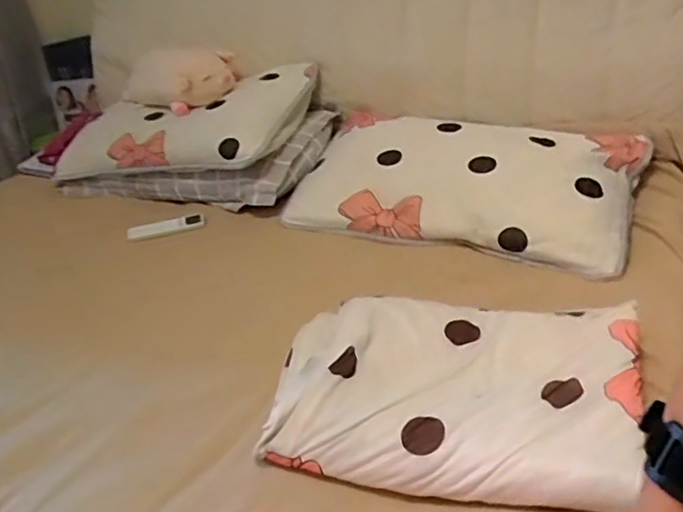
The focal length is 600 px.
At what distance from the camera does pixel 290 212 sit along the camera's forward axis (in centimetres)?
133.3

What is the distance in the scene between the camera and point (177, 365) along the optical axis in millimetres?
1376

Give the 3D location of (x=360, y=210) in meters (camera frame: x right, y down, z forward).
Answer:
(0.040, -0.095, 1.266)

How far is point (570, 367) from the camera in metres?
0.762

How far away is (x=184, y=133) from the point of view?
4.629 feet

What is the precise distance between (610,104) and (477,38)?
0.352 metres

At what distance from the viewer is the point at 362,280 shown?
1.276m

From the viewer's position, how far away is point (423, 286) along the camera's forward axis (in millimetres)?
1191

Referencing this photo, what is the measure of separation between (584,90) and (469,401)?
2.800 feet

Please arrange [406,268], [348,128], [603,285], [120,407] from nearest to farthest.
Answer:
1. [120,407]
2. [603,285]
3. [406,268]
4. [348,128]

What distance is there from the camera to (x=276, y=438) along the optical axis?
73.6 centimetres

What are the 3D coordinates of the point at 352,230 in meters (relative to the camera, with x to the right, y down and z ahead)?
(0.022, -0.055, 1.279)

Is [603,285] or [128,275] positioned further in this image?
[128,275]

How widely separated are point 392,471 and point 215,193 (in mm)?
917

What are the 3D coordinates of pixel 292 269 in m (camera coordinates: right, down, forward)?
(-0.112, 0.032, 1.368)

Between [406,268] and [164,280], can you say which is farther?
[164,280]

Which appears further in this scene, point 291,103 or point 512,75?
point 291,103

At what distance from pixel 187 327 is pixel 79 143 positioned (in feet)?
1.946

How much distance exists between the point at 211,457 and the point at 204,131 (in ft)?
2.770

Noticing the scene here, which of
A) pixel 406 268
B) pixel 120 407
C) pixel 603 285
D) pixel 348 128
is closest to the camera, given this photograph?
pixel 120 407

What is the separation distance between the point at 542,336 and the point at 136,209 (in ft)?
3.648

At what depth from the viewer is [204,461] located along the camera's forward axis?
78.0cm

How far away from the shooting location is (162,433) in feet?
2.672
